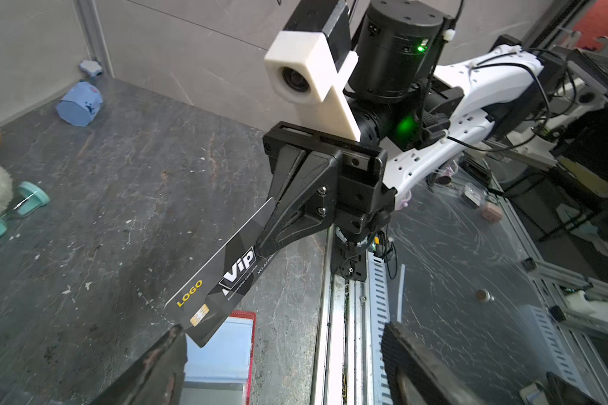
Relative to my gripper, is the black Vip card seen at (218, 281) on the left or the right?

Left

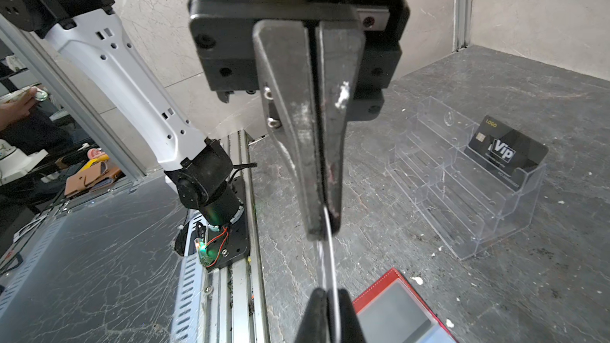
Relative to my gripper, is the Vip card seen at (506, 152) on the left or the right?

Right

